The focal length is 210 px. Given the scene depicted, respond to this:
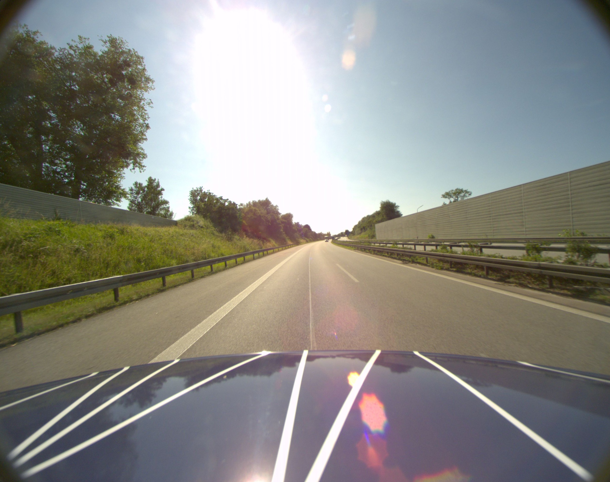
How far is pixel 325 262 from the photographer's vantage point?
50.4 feet

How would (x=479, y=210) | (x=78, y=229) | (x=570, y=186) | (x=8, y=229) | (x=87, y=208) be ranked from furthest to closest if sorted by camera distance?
(x=479, y=210) > (x=570, y=186) > (x=87, y=208) > (x=78, y=229) > (x=8, y=229)

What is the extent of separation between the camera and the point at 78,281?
8054 mm

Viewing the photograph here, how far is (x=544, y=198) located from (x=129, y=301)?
31931mm

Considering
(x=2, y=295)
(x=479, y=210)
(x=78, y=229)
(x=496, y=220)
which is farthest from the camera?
(x=479, y=210)

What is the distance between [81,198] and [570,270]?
1643 inches

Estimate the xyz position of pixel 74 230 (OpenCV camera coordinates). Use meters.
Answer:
(-11.87, -0.67, 10.99)

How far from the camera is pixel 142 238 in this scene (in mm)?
14193

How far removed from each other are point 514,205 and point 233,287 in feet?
99.6

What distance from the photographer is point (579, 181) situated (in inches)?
695

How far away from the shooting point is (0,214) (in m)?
9.68

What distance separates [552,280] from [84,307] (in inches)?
511

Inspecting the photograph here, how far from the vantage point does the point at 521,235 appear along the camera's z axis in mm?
22917

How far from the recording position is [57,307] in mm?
4307

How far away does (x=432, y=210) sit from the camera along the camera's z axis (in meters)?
39.7

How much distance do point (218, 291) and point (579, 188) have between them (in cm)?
2830

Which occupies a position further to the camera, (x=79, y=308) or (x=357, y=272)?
(x=357, y=272)

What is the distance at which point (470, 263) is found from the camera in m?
8.02

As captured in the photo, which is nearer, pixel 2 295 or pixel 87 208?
pixel 2 295

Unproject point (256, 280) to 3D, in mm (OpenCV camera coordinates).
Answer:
(-2077, 1565, 8959)

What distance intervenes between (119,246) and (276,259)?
10897mm

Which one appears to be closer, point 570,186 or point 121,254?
point 121,254

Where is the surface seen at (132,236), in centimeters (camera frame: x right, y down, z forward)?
(-1132, -48, 1396)
